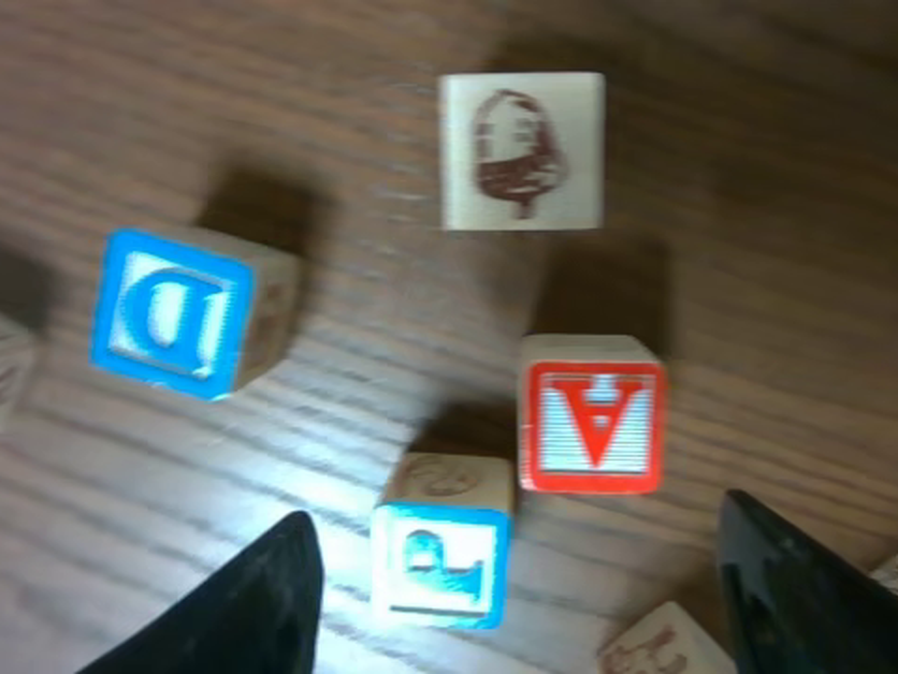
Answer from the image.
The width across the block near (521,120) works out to 3.1 centimetres.
